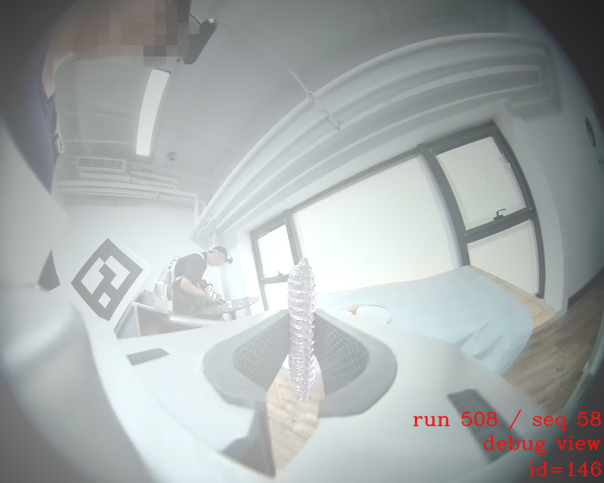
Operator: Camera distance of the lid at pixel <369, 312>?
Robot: Around 0.58 m.
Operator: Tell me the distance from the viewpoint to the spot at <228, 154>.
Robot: Around 2.31 m.
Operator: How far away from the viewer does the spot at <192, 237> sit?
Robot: Around 2.56 m.
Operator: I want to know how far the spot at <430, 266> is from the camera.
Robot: Around 0.97 m.
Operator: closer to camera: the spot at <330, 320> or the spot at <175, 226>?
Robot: The spot at <330, 320>.
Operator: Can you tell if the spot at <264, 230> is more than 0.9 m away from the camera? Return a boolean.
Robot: True
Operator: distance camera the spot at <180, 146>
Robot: Around 1.75 m.
